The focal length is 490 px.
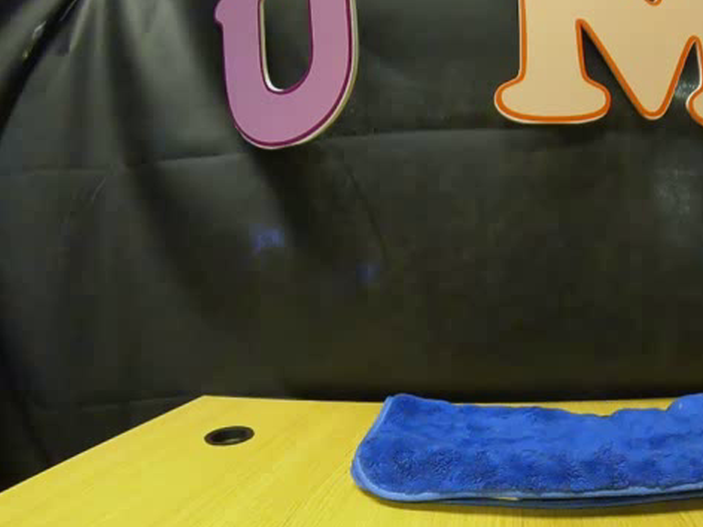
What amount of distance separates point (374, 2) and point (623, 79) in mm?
294

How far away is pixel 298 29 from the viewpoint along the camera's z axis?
489 millimetres

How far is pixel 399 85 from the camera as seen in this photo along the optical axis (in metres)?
0.480

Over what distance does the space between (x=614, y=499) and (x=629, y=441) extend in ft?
0.200

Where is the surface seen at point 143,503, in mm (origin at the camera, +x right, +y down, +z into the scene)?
(-180, 194, 306)

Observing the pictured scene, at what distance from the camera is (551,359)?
17.97 inches

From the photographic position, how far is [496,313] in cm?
47.3

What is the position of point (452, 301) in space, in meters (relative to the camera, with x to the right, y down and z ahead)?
(0.105, 0.045, 0.489)

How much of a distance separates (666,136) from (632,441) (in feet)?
1.108

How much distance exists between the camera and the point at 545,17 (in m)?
0.410

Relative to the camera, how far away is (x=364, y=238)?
1.691 feet

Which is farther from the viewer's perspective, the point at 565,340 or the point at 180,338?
the point at 180,338

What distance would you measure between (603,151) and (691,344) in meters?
0.250

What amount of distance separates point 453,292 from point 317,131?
23.8 centimetres

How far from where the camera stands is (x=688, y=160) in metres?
0.378

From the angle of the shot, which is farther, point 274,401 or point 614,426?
point 274,401

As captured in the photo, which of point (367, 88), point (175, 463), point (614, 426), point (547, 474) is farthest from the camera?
point (367, 88)

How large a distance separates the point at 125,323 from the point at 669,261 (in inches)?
25.98

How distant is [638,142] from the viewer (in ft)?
1.295

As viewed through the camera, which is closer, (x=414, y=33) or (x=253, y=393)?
(x=414, y=33)

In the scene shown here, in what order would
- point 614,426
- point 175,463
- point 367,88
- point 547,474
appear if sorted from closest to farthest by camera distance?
1. point 547,474
2. point 614,426
3. point 175,463
4. point 367,88

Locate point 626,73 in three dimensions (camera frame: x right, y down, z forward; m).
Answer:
(0.250, -0.231, 0.386)

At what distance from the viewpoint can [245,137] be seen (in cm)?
55.7
